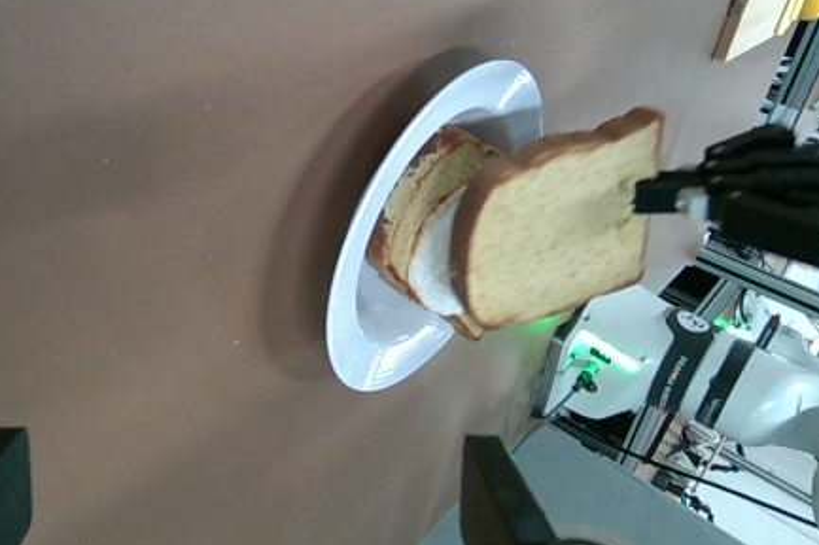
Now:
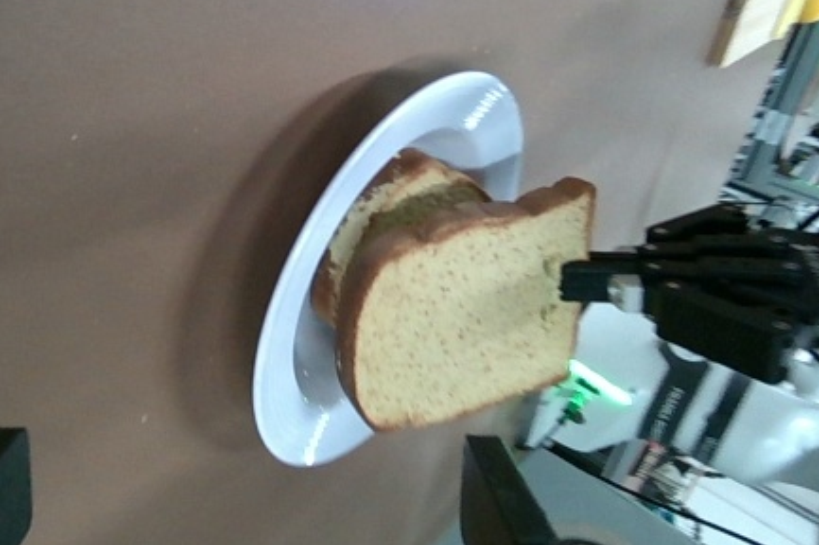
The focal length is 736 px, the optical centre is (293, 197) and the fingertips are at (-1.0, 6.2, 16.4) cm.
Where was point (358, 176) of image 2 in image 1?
[412, 144]
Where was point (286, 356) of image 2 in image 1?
[350, 297]
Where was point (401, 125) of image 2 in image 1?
[446, 102]
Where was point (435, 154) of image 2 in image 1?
[470, 130]
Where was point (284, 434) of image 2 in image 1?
[348, 362]
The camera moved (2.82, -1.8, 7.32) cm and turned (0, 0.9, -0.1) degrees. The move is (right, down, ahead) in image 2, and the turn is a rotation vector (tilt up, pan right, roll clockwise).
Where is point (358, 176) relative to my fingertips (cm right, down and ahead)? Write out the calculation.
Match in image 1: (412, 144)
Lens distortion: small
With the camera's turn undone = (412, 144) rotated by (0, -0.9, 0.1) degrees = (400, 144)
Parallax in x = 400 - 358 = 42 px
Pixels from centre = 400 - 293 = 107 px
Depth = (focal length × move right - pixels from centre × move ahead) / parallax = (736 × 2.82 - 107 × 7.32) / 42 = (2075.52 - 783.24) / 42 = 1292.28 / 42 = 30.8 cm
Right of the camera = (x - centre x) × depth / focal length = (358 - 293) × 30.8 / 736 = 2.7 cm
Down from the camera = (y - centre y) × depth / focal length = (176 - 197) × 30.8 / 736 = -0.9 cm
Offset = (right, down, depth) - fingertips = (2.7, -0.9, 30.8) - (-1.0, 6.2, 16.4) = (3.7, -7.1, 14.4) cm
Is that point where the fingertips would close? no
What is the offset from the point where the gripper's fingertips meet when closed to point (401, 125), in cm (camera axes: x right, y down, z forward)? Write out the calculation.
Match in image 1: (446, 102)
Lens distortion: small
With the camera's turn undone = (446, 102) rotated by (0, -0.9, 0.1) degrees = (434, 103)
Parallax in x = 434 - 401 = 33 px
Pixels from centre = 434 - 293 = 141 px
Depth = (focal length × move right - pixels from centre × move ahead) / parallax = (736 × 2.82 - 141 × 7.32) / 33 = (2075.52 - 1032.12) / 33 = 1043.4 / 33 = 31.6 cm
Right of the camera = (x - centre x) × depth / focal length = (401 - 293) × 31.6 / 736 = 4.6 cm
Down from the camera = (y - centre y) × depth / focal length = (125 - 197) × 31.6 / 736 = -3.1 cm
Offset = (right, down, depth) - fingertips = (4.6, -3.1, 31.6) - (-1.0, 6.2, 16.4) = (5.6, -9.3, 15.2) cm
Is that point where the fingertips would close? no
